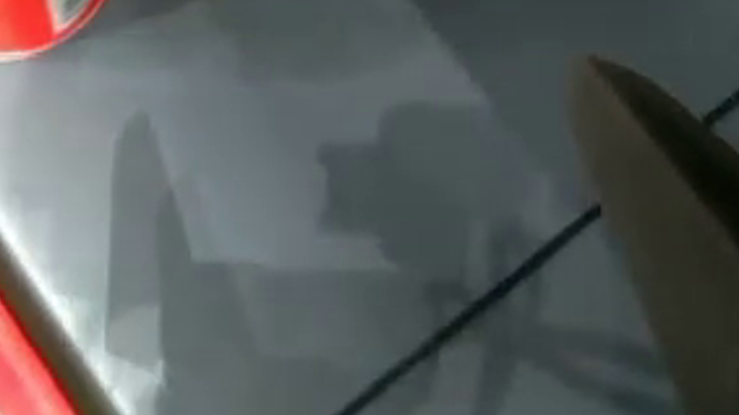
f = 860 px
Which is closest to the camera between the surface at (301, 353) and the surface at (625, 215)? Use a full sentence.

Of the surface at (301, 353) and the surface at (625, 215), the one in front from the camera's view is the surface at (625, 215).

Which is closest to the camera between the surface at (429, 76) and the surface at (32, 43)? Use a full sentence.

Of the surface at (429, 76) and the surface at (32, 43), the one in front from the camera's view is the surface at (32, 43).

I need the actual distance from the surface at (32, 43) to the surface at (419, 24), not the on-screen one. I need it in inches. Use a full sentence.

The surface at (32, 43) and the surface at (419, 24) are 4.6 inches apart.

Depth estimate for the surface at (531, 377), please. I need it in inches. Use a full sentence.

The surface at (531, 377) appears at a camera distance of 10.4 inches.

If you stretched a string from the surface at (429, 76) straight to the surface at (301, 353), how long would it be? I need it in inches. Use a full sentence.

A string stretched from the surface at (429, 76) to the surface at (301, 353) would measure 3.6 inches.

